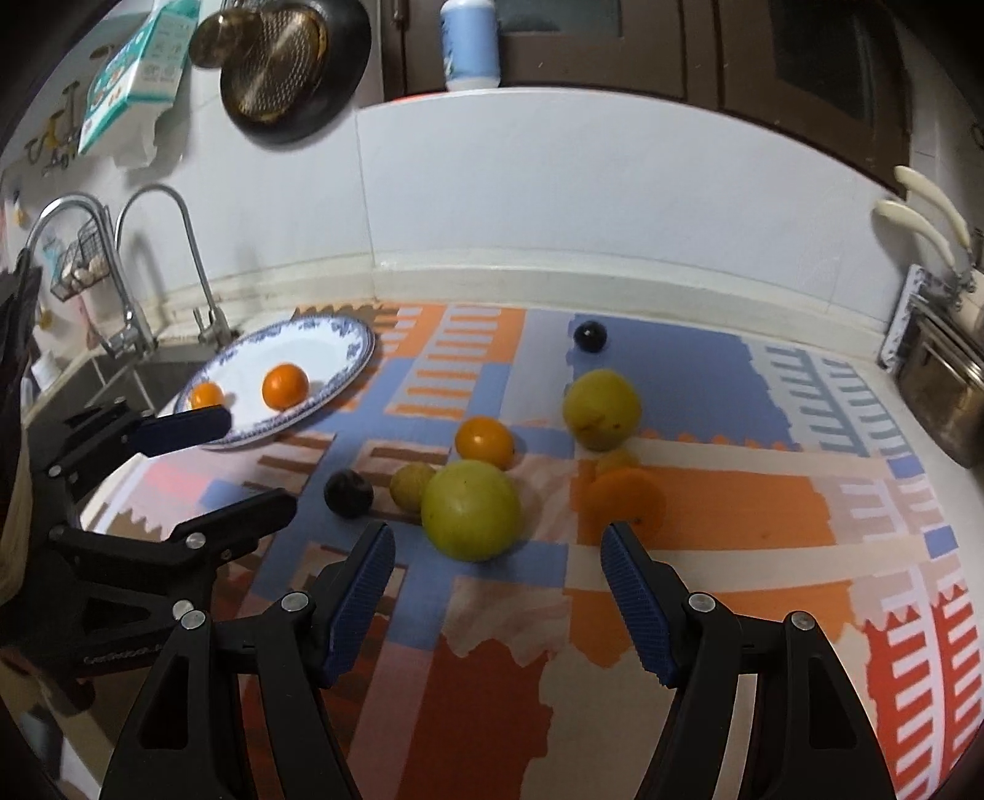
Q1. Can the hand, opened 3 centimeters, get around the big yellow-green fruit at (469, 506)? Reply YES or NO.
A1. NO

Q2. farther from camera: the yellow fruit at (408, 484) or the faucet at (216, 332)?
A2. It would be the faucet.

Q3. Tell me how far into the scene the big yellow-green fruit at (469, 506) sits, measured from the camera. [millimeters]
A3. 164 millimeters or so.

